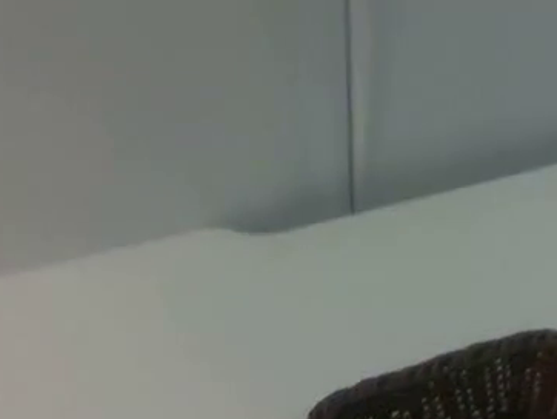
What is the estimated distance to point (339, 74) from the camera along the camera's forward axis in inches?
29.62

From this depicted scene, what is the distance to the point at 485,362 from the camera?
1.875 feet

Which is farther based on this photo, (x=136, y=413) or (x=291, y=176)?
(x=291, y=176)

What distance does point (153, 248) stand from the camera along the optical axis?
2.559 feet

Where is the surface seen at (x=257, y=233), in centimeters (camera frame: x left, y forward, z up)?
(1.8, 82.1, -2.1)

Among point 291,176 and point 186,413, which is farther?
point 291,176

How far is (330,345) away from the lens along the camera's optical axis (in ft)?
2.23

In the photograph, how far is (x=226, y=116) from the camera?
2.433 feet

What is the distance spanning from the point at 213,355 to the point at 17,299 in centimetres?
16.6

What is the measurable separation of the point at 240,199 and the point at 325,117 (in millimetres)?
98

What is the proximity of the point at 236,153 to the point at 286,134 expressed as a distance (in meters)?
0.04

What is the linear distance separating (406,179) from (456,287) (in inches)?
5.93

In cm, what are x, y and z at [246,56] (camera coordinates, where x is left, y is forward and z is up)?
(2.3, 71.5, 11.3)

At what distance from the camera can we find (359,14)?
726 mm

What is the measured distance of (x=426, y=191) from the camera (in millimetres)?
861

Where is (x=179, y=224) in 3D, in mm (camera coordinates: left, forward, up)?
(81, 787, -12)

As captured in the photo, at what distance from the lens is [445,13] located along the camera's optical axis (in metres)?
0.75

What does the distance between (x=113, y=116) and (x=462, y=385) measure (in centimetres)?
32.3

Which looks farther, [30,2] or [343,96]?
[343,96]

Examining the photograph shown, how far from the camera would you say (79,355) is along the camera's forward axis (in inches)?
27.00

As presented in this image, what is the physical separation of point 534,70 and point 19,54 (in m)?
0.43
